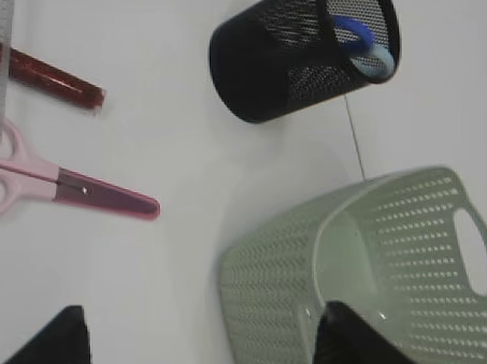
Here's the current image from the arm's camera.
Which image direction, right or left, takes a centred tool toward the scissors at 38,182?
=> left
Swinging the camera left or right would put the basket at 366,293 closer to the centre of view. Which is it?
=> right
